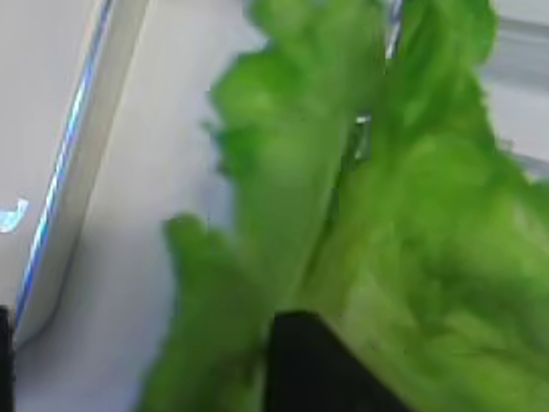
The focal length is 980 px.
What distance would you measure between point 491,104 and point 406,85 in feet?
0.253

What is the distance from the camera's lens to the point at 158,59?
241 mm

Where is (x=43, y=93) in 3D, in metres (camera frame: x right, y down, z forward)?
(-0.060, -0.029, 0.252)

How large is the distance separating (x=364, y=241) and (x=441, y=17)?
0.033m

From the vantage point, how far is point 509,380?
12.8 cm

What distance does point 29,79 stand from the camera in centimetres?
25.4

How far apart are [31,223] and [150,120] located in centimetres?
4.3

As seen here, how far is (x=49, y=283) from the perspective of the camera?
245 millimetres

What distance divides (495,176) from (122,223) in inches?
5.60

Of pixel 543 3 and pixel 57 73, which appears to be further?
pixel 57 73

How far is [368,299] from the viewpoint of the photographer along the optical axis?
141mm

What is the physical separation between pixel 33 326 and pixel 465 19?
157 millimetres

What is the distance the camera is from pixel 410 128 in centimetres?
13.1

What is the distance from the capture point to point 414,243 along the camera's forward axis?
0.130 metres

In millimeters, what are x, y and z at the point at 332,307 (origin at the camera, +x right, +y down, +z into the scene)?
(8, 14, 144)

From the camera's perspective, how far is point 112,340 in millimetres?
241

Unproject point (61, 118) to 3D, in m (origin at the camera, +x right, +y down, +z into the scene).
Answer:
(-0.055, -0.023, 0.249)

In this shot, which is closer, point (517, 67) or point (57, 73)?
point (517, 67)

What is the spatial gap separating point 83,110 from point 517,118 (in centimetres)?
10.3

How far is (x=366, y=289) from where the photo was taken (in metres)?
0.141
